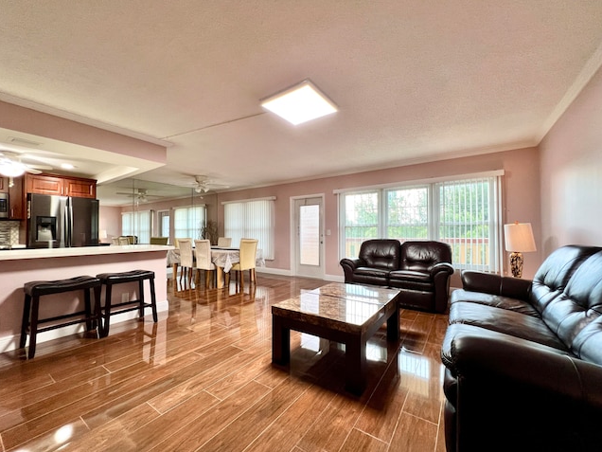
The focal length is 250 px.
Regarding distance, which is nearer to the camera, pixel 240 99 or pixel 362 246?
pixel 240 99

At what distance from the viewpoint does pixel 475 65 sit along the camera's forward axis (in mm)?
2033

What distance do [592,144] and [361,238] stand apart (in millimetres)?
3618

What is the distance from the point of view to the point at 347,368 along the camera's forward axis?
1.78m

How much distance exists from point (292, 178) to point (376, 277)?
3382 mm

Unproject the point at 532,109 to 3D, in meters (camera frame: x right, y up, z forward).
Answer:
(2.54, 1.28, 2.78)

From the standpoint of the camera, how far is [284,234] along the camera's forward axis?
6.71 m

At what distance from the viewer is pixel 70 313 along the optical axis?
2.76 m

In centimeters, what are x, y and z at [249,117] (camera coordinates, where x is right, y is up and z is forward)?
(-59, 125, 290)

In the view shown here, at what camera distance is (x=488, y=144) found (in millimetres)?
3927

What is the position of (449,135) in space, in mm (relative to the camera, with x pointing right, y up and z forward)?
(2072, 1272, 3539)

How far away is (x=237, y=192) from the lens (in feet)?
25.1

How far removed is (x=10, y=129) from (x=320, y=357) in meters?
3.71

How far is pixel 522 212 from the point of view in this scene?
3.93 metres

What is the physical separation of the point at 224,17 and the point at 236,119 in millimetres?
1460

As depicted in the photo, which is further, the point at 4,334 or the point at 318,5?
the point at 4,334

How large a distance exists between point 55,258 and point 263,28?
9.99 feet

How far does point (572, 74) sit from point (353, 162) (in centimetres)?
305

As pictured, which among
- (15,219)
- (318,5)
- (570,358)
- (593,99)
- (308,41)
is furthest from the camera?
(15,219)

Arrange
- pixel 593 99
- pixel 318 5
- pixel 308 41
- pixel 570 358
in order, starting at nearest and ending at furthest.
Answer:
1. pixel 570 358
2. pixel 318 5
3. pixel 308 41
4. pixel 593 99

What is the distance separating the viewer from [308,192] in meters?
6.24

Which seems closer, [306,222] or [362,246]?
[362,246]

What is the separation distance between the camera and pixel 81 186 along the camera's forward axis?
198 inches
